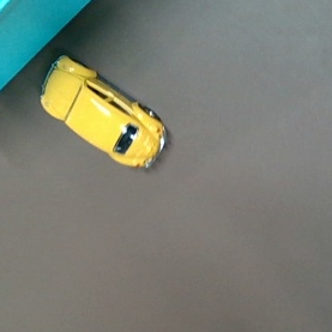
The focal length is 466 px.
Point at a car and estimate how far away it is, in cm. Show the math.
Position in the image: (102, 127)
Endpoints: (46, 75), (159, 154)
Size in the image = √((159 − 46)² + (154 − 75)²) = 138 px
True size ≈ 11.0 cm
Distance from the camera = focal length × true size / size in the image = 466 × 11.0 / 138 = 37.1 cm
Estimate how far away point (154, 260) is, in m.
0.414
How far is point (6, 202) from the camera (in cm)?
43.5
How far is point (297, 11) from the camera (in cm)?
32.7
